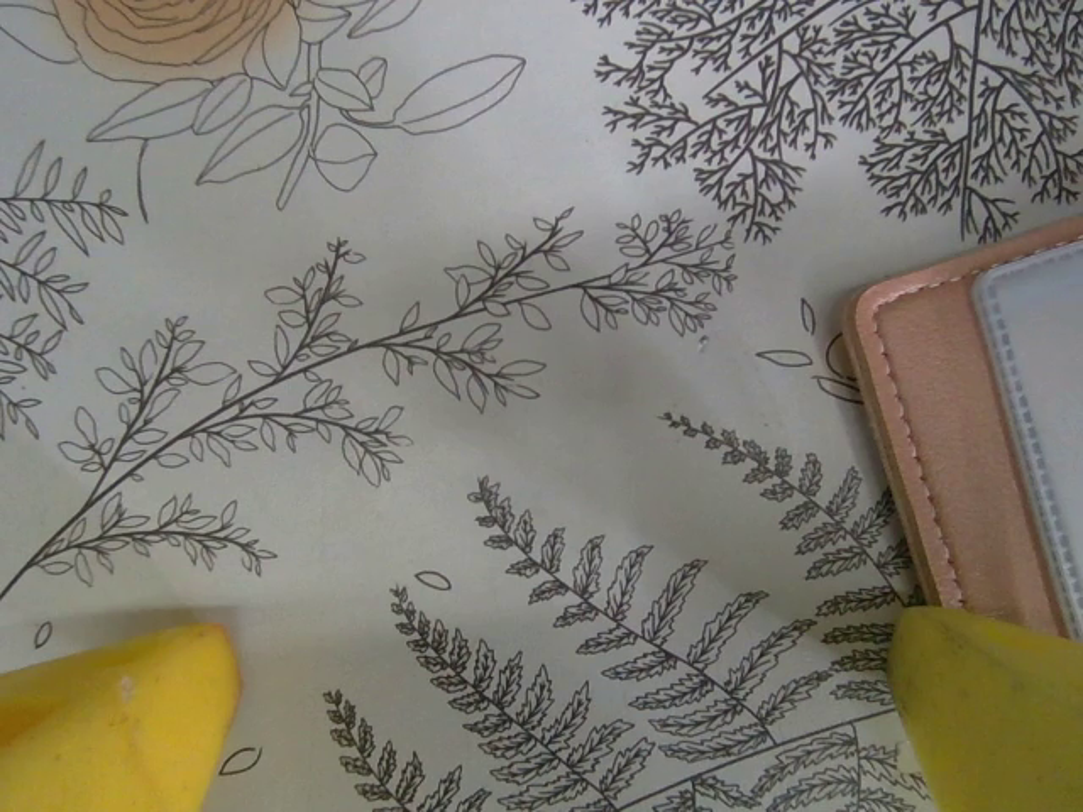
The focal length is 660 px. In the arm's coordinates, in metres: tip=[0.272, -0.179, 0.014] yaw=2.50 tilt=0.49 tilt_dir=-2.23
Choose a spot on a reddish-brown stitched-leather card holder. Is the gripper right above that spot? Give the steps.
Reddish-brown stitched-leather card holder: at (916, 339)
Going straight down, the gripper lands at: (559, 645)
Error right in the image ≈ 0.050 m
Error up in the image ≈ 0.043 m
Image right, in the arm's axes = (cos(yaw), sin(yaw)) = (cos(2.50), sin(2.50)) = (-0.801, 0.598)
Image up, in the arm's axes = (-sin(yaw), cos(yaw)) = (-0.598, -0.801)
Move = error right × image right + error up × image up = 0.050 × (-0.801, 0.598) + 0.043 × (-0.598, -0.801) = (-0.066, -0.005) m
New position = tip + move = (0.272, -0.179) + (-0.066, -0.005) = (0.206, -0.184) m
Distance to move = √((-0.066)² + (-0.005)²) = 0.066 m
Lined up (within 0.02 m)? 0.066 ≥ 0.02, so no
